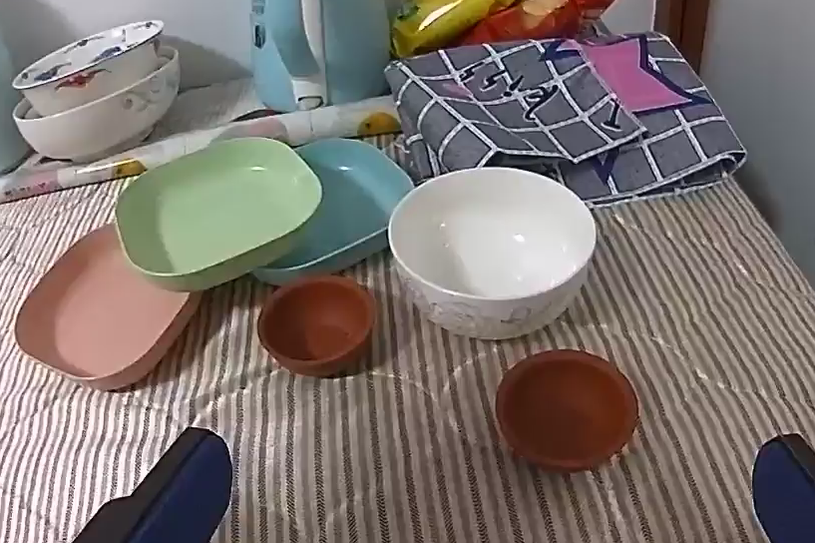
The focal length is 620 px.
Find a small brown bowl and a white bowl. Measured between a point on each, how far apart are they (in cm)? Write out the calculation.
Small brown bowl: pixel (567, 409), depth ≈ 31.9 cm
White bowl: pixel (489, 248), depth ≈ 40.4 cm
Difference in the image plane ≈ 9.7 cm
Depth difference = 40.4 - 31.9 = 8.5 cm
Straight-line distance = √(difference in the image plane² + depth difference²) = √(9.7² + 8.5²) = 12.9 cm
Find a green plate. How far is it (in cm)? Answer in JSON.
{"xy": [222, 212], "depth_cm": 41.7}
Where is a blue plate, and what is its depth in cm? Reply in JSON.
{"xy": [361, 185], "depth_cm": 47.7}
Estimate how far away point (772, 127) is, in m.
0.612
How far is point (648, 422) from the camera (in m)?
0.327
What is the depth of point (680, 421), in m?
0.326
